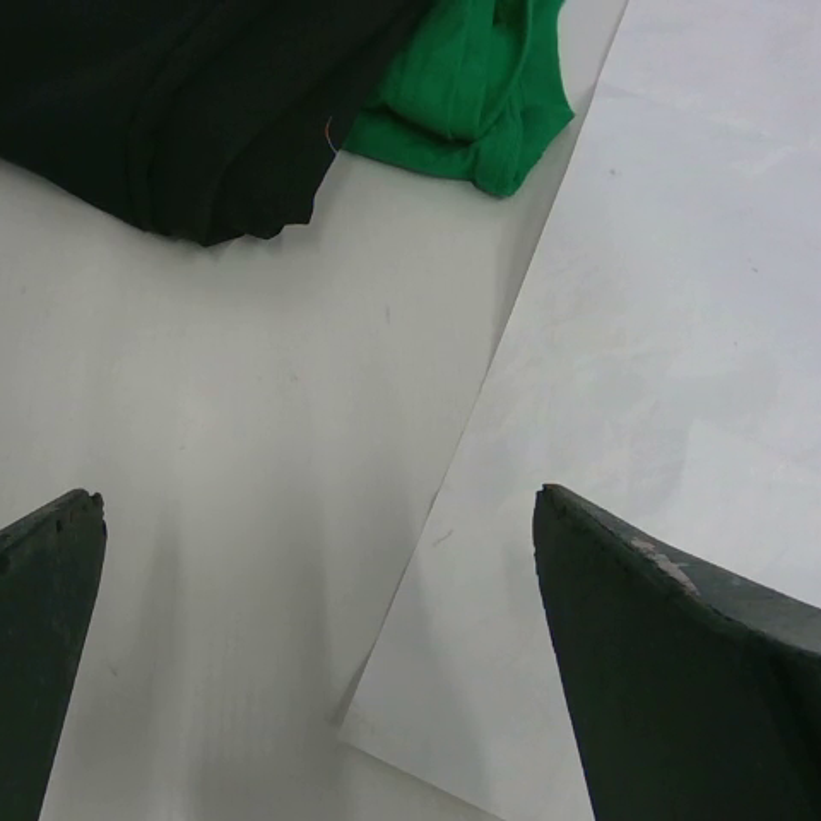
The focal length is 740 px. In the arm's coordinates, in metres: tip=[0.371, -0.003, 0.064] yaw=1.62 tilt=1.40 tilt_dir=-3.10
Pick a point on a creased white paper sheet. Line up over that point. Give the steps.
Creased white paper sheet: at (765, 377)
Where the gripper would land: (316, 580)
Offset right in the picture ≈ 0.138 m
Offset up in the picture ≈ 0.062 m
Picture right, in the arm's axes = (cos(yaw), sin(yaw)) = (cos(1.62), sin(1.62)) = (-0.049, 0.999)
Picture up, in the arm's axes = (-sin(yaw), cos(yaw)) = (-0.999, -0.049)
Move = offset right × picture right + offset up × picture up = 0.138 × (-0.049, 0.999) + 0.062 × (-0.999, -0.049) = (-0.069, 0.135) m
New position = tip + move = (0.371, -0.003) + (-0.069, 0.135) = (0.302, 0.132) m
Length of the move = √((-0.069)² + 0.135²) = 0.152 m
Lined up before moving (within 0.02 m)? 0.152 ≥ 0.02, so no
